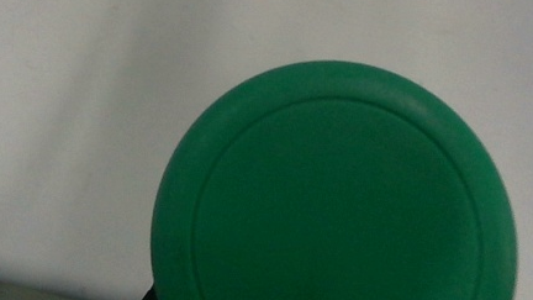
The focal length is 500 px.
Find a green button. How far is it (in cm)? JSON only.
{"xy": [332, 240], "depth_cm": 6.2}
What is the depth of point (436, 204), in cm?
6.2
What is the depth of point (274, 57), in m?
0.288
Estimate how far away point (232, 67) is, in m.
0.281
